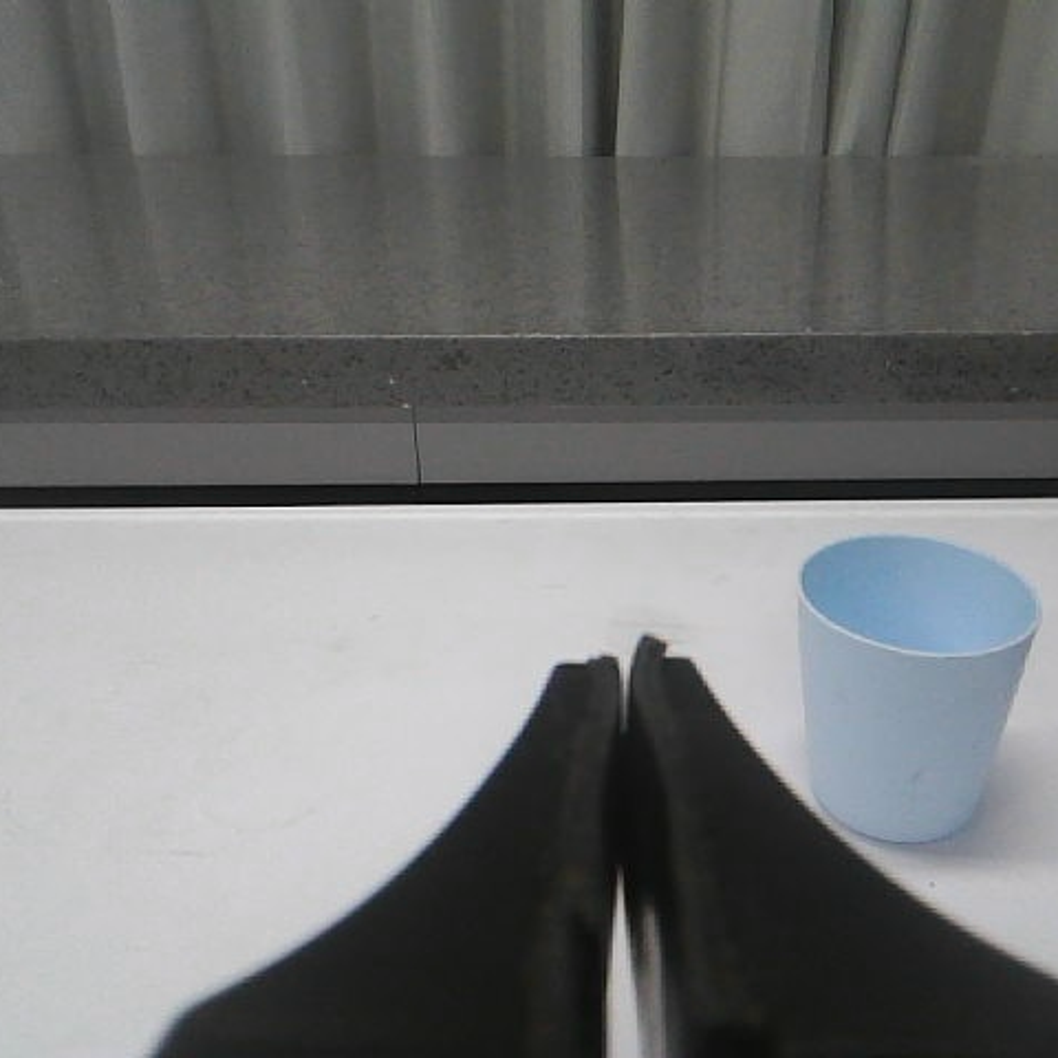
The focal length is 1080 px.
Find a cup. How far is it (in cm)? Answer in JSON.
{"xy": [918, 686], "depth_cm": 32.7}
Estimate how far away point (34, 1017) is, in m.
0.298
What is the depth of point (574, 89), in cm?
108.8
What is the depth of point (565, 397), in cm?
56.1
